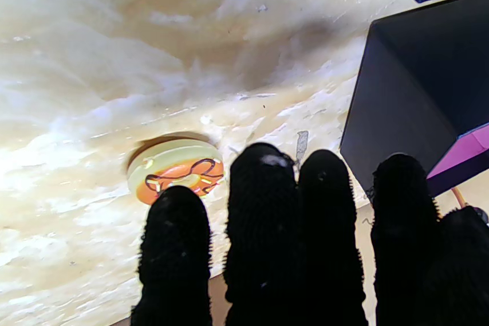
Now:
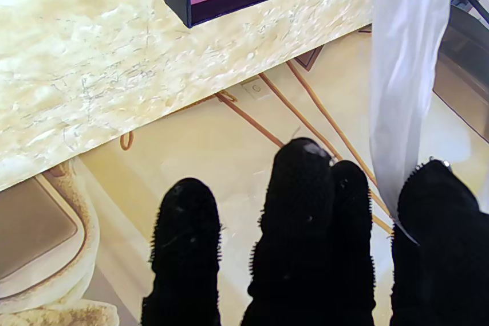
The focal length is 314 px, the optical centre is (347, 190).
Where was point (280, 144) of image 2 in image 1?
hidden
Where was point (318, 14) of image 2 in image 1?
hidden
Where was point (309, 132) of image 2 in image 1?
hidden
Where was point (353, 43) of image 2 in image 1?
out of view
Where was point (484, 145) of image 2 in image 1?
out of view
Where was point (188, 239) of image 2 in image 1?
on the gripper
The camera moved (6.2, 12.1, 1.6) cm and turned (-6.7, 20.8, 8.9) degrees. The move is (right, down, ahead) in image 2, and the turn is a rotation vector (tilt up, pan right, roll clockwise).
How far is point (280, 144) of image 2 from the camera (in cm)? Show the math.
Same point in image 1: hidden, so can't triangulate
Depth by eye ≈ 53.0 cm
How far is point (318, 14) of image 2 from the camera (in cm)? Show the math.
Same point in image 1: hidden, so can't triangulate
Depth by eye ≈ 51.7 cm
